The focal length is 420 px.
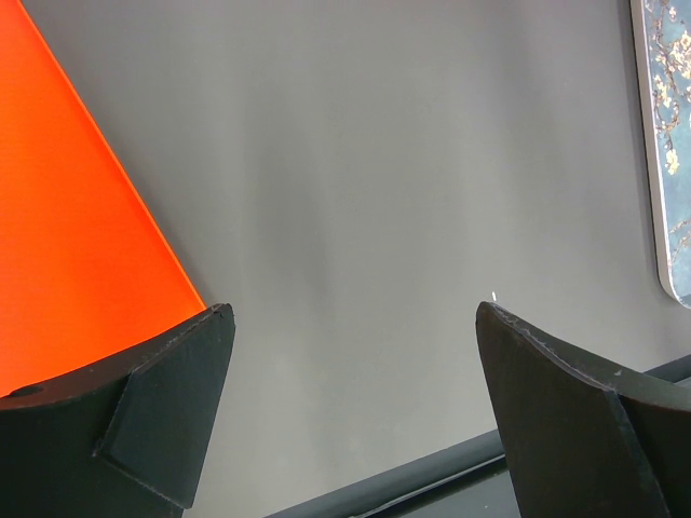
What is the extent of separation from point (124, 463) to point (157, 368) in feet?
0.064

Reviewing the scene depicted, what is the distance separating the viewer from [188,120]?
10.57 inches

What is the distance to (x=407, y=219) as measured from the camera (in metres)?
0.329

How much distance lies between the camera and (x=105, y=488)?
7.5cm

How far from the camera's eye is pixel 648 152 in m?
0.424

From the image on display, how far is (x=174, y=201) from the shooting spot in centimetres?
26.7

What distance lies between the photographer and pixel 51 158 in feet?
0.782

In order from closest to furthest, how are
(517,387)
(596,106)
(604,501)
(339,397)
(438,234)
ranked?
(604,501), (517,387), (339,397), (438,234), (596,106)

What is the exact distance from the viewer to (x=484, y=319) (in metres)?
0.140

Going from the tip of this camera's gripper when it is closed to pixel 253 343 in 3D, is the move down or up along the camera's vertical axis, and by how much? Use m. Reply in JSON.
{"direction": "down", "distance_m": 0.039}

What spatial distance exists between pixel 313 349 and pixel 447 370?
0.389 feet

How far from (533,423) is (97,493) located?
93mm

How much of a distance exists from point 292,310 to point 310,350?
0.033 meters

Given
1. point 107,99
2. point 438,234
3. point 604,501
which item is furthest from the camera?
point 438,234

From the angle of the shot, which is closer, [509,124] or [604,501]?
[604,501]

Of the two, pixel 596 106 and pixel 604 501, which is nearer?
pixel 604 501

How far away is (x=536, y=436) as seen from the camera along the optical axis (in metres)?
0.100

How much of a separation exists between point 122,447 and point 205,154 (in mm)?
226

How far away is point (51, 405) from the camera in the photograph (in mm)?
62

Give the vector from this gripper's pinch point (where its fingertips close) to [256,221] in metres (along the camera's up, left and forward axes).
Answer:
(0.045, 0.065, 0.138)

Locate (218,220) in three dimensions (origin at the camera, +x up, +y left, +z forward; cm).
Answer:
(2.6, 8.7, 27.8)

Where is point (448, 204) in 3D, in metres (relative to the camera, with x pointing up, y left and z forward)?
(0.045, -0.079, 0.343)

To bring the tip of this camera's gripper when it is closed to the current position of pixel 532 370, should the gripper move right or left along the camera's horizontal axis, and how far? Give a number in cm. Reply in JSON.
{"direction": "right", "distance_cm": 4.3}

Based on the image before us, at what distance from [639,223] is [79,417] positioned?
0.500 m

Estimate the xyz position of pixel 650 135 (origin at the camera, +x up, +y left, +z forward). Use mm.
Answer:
(124, -299, 416)

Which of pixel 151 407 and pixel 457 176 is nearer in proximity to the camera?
pixel 151 407

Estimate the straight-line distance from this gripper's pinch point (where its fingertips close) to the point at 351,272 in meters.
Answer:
0.165
